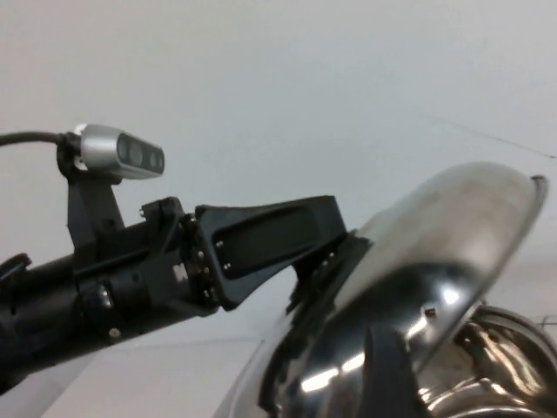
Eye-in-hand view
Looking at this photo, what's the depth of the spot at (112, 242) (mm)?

about 268 millimetres

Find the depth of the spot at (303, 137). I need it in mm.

about 615 millimetres

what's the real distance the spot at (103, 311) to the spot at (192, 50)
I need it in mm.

about 425 millimetres

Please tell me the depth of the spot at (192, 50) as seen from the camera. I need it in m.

about 0.607 metres

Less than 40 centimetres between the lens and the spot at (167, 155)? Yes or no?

no

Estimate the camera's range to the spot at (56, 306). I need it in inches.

about 10.2 inches

